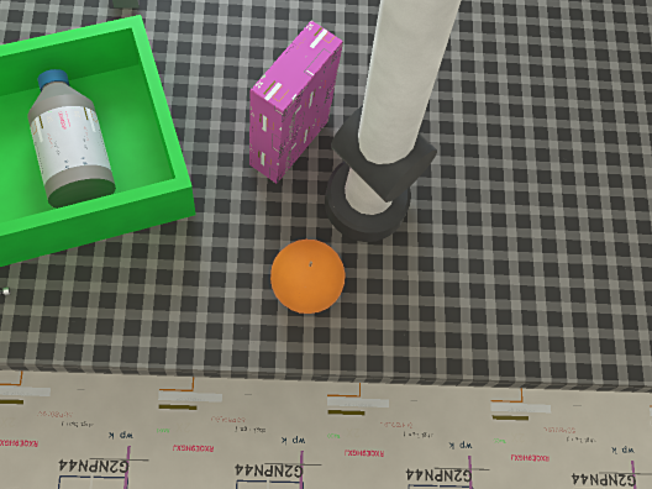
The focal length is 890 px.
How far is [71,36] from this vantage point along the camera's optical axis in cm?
89.5

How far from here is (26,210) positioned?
0.90m

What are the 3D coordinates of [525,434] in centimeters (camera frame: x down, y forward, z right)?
(38.4, 180.2, 40.4)

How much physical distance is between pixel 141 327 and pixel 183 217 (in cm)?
12.2

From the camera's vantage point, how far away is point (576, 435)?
5.937ft

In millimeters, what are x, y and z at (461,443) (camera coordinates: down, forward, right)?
(400, 1783, 271)

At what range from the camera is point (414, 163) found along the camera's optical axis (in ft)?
2.55

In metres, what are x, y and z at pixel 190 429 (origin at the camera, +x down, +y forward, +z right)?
(0.362, 1.747, -0.265)

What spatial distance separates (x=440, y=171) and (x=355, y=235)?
12.9cm

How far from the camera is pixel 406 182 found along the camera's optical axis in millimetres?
815

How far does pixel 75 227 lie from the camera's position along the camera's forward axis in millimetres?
855

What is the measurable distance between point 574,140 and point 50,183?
0.56 m

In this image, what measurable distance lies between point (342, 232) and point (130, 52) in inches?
11.75

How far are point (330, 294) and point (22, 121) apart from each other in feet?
1.25

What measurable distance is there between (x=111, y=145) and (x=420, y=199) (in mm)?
333

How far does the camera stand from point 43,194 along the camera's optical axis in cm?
91.2

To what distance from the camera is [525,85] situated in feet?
3.31

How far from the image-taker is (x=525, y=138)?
986 mm
